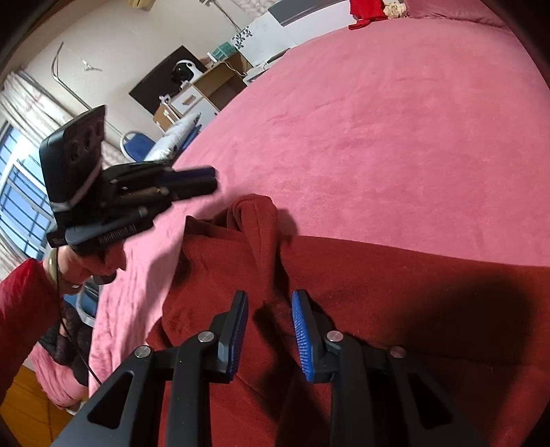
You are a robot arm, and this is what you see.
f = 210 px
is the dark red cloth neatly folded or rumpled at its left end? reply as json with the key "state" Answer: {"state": "rumpled"}
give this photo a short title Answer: gripper over a bed
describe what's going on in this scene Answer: a black gripper is held over a bed with a dark red piece of fabric spread across a pink cover. another black device is being held up by a hand on the left, and the room behind has a desk, a blue chair and a window with curtains.
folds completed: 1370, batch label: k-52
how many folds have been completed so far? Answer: 1370 folds have been completed.
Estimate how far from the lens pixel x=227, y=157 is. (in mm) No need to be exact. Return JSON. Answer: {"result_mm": 321}
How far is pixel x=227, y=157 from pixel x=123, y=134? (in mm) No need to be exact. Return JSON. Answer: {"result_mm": 1849}
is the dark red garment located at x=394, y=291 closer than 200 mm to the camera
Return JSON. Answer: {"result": true}
